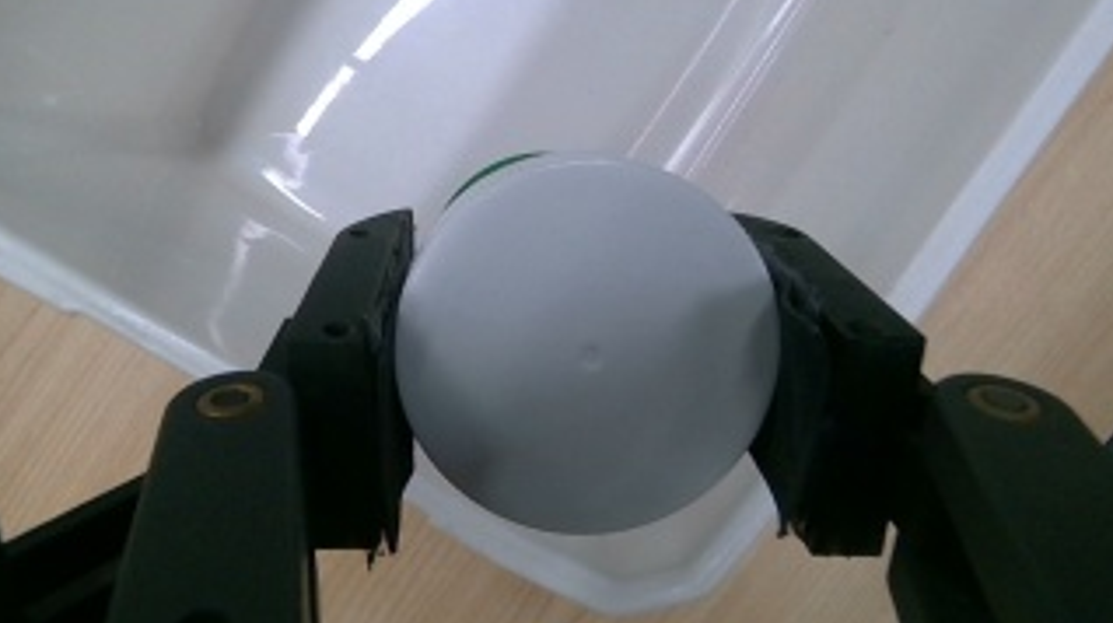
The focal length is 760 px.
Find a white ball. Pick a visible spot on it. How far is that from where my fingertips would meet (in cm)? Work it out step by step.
Where the fingertips would meet: at (559, 306), depth ≈ 11.2 cm
White ball: at (589, 320), depth ≈ 8.8 cm
Ahead = object depth - fingertip depth = 8.8 - 11.2 = -2.4 cm
Right of the fingertips ≈ 0.1 cm
Down from the fingertips ≈ 0.0 cm
Total distance = √(ahead² + right² + down²) = √((-2.4)² + 0.1² + 0.0²) = 2.4 cm
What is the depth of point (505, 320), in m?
0.088
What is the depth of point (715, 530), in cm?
13.7
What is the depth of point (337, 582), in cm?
27.5
